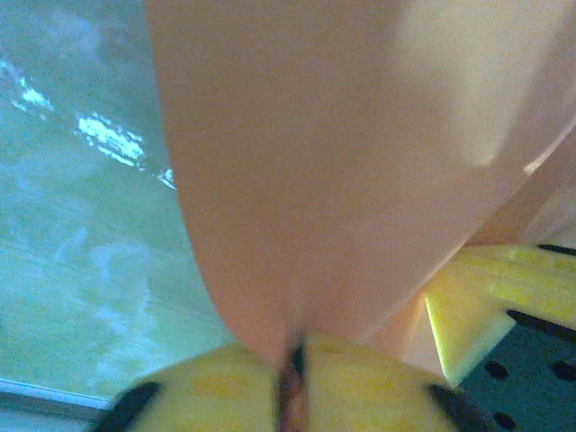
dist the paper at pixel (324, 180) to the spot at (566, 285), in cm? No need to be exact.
About 8 cm.
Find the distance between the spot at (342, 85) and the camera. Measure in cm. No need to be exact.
About 10 cm.
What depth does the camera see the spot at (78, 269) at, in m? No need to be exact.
About 0.11 m.
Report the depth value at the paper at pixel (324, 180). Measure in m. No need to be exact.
About 0.11 m.
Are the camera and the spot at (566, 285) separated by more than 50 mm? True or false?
True.
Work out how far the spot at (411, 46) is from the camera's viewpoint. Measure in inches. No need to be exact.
About 4 in.
